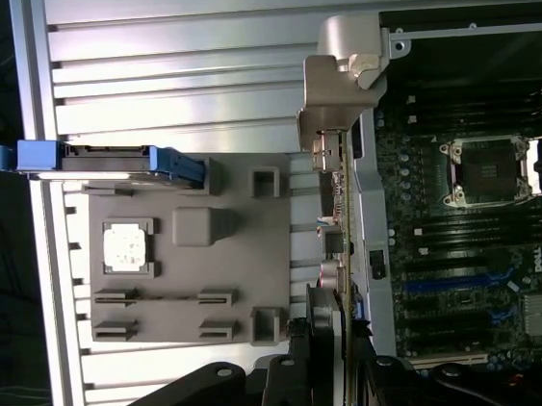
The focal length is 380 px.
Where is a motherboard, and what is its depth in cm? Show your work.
Position in the image: (497, 175)
Edge pixels: (494, 85), (501, 368)
Size in the image = sqrt((501 - 494)^2 + (368 - 85)^2) = 283 px
Actual size: about 30.5 cm
Depth = focal length * actual size / size in the image = 380 * 30.5 / 283 = 41.0 cm
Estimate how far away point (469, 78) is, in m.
0.381
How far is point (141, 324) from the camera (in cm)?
41.4
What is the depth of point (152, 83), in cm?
41.5
